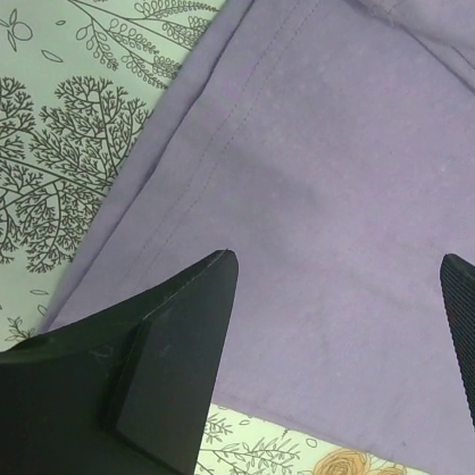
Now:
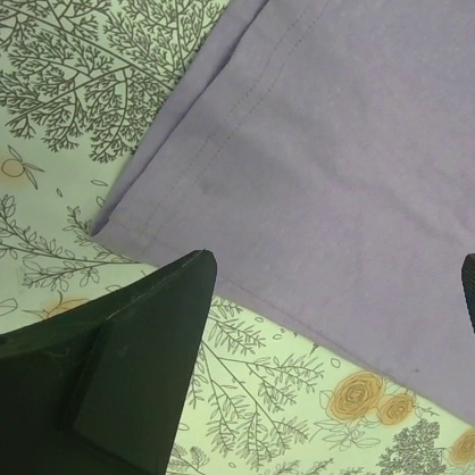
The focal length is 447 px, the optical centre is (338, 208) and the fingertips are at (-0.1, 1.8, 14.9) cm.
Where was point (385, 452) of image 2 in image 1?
out of view
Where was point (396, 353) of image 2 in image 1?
[378, 429]
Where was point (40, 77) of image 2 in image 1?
out of view
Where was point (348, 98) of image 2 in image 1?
[291, 187]
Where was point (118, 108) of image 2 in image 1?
[52, 220]
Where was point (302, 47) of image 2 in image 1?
[235, 144]
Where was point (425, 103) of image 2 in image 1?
[380, 180]
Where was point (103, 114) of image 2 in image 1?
[37, 227]
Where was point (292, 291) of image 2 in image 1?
[255, 379]
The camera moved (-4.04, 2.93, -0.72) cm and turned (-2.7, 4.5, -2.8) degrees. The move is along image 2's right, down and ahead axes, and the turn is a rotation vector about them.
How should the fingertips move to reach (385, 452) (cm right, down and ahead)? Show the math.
Match in image 1: out of view, so can't triangulate
Depth by eye ~ 31.9 cm
Right of the camera ~ 3.4 cm
Down from the camera ~ 17.6 cm
From the fingertips = (right, down, depth) - fingertips = (3.4, 17.6, 31.9) - (-0.1, 1.8, 14.9) = (3.5, 15.8, 17.0) cm
Is that point where the fingertips would close? no
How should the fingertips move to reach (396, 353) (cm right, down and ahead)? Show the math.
Match in image 1: (378, 429)
Lens distortion: small
With the camera's turn undone = (378, 429) rotated by (2.7, -4.5, 2.8) degrees = (332, 404)
Disparity in x = 332 - 396 = -64 px
Pixels from centre = 332 - 338 = -6 px
Depth = (focal length * move right - pixels from centre * move ahead) / disparity = (447 * (-4.04) - (-6) * (-0.72)) / (-64) = (-1805.88 - 4.32) / (-64) = -1810.2 / (-64) = 28.3 cm
Right of the camera = (x - centre x) * depth / focal length = (396 - 338) * 28.3 / 447 = 3.7 cm
Down from the camera = (y - centre y) * depth / focal length = (353 - 208) * 28.3 / 447 = 9.2 cm
From the fingertips = (right, down, depth) - fingertips = (3.7, 9.2, 28.3) - (-0.1, 1.8, 14.9) = (3.8, 7.4, 13.4) cm
Is that point where the fingertips would close? no
